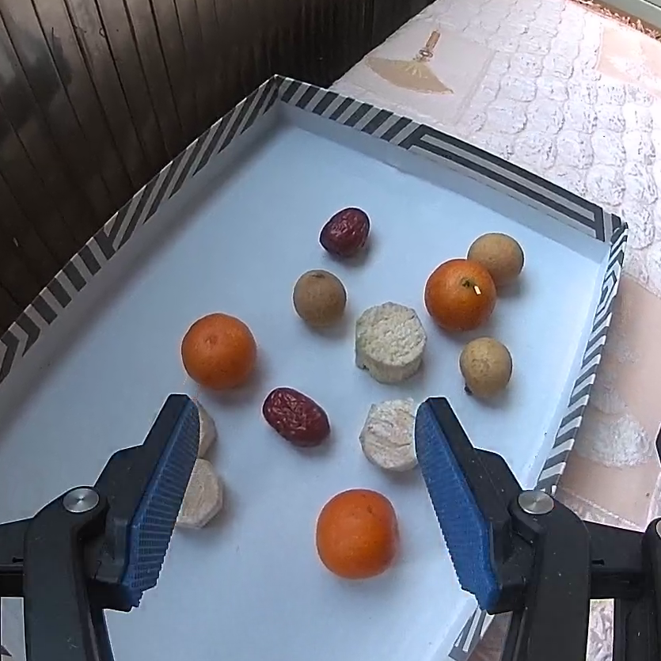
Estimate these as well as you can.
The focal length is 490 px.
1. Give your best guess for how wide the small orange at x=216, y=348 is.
Best guess: 3.1 cm.
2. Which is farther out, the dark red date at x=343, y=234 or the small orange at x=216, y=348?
Looks like the dark red date.
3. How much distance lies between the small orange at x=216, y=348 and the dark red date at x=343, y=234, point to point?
Just about 8.6 cm.
